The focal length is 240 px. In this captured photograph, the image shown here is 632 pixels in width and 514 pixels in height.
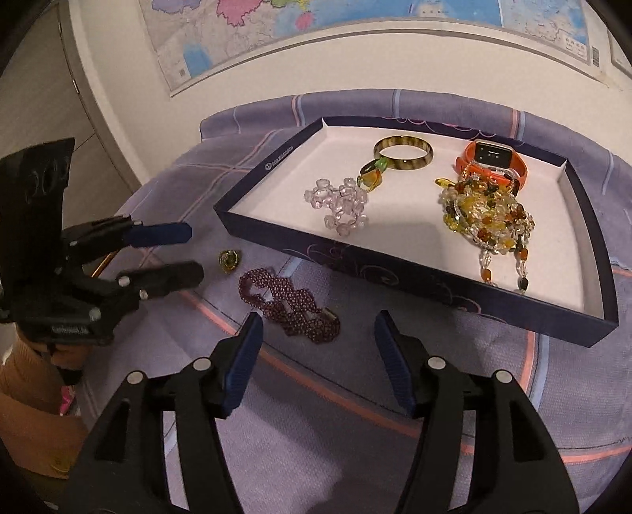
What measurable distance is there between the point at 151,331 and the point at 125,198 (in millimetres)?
1412

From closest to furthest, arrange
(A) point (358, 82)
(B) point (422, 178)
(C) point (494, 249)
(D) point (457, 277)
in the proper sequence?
(D) point (457, 277), (C) point (494, 249), (B) point (422, 178), (A) point (358, 82)

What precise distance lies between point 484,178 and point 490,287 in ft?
0.374

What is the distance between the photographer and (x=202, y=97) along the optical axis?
0.469 metres

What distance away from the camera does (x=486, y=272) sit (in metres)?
0.123

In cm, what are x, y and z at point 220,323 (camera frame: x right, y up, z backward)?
(-6.6, -4.6, -15.0)

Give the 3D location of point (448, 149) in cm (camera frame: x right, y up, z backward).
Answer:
(13.7, 11.1, -21.2)

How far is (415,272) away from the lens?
0.114 metres

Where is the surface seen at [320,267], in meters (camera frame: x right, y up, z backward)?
(0.001, -0.009, -0.161)

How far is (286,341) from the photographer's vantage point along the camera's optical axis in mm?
133

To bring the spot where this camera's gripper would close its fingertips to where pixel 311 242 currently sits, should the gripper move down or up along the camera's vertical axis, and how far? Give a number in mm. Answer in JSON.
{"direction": "up", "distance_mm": 44}

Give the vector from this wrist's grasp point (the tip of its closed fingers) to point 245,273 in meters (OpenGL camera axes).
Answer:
(-0.055, 0.023, -0.044)

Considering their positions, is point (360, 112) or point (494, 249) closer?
point (494, 249)

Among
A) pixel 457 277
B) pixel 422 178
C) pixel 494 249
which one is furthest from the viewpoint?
pixel 422 178

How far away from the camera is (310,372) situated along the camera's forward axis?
118 millimetres

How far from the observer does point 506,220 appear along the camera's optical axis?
0.133m

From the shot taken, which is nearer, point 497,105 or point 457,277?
point 457,277

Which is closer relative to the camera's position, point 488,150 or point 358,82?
point 488,150

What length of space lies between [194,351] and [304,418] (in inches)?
3.40

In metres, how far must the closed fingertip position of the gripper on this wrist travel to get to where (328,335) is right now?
0.009

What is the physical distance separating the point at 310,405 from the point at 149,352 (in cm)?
13.3

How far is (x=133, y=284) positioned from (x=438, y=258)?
0.599ft

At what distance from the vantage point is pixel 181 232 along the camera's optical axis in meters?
0.177

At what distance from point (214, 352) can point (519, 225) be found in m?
0.192

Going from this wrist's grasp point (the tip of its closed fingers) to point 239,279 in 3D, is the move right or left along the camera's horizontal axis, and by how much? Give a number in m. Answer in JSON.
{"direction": "left", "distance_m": 0.059}

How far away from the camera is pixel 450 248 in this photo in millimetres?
144

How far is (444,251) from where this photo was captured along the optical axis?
14.4cm
